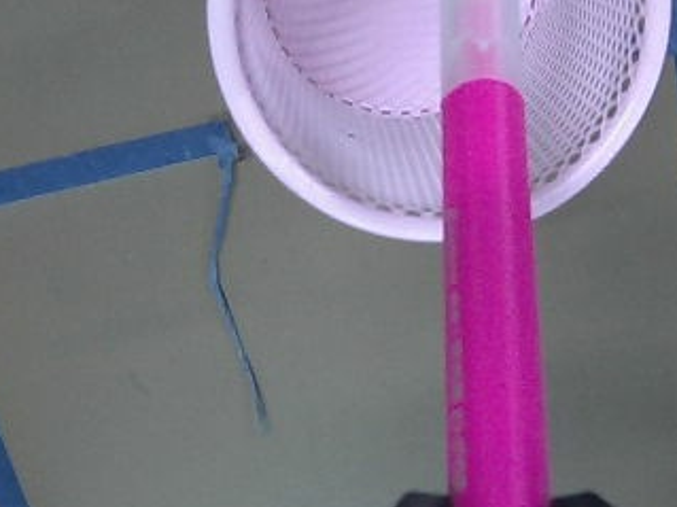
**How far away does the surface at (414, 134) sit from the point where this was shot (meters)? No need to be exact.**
0.27

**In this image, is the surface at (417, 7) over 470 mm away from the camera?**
No

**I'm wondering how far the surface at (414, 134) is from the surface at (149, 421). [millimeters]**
131

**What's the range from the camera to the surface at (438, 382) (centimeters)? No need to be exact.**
32

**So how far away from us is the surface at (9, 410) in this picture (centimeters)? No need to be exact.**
32

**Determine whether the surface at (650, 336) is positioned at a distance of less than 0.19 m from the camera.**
No

